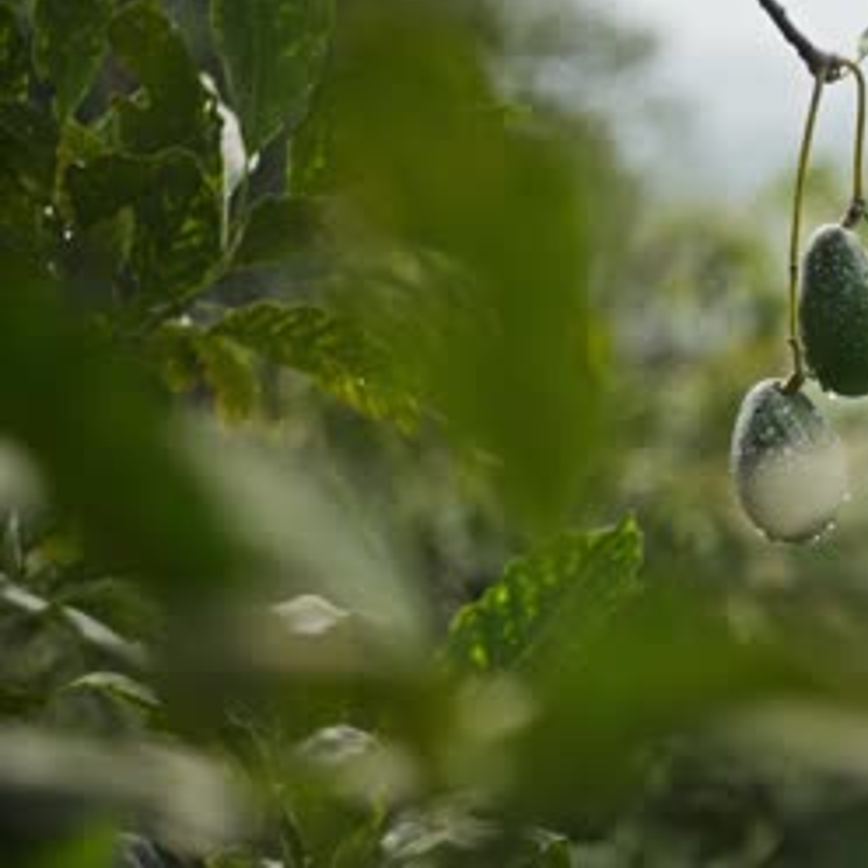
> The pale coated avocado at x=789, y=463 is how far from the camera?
172 cm
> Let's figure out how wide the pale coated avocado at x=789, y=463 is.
5 cm
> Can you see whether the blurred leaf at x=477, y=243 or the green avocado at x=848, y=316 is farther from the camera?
the green avocado
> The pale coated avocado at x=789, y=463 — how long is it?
8 cm
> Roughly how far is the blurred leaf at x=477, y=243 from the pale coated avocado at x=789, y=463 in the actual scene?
77 cm
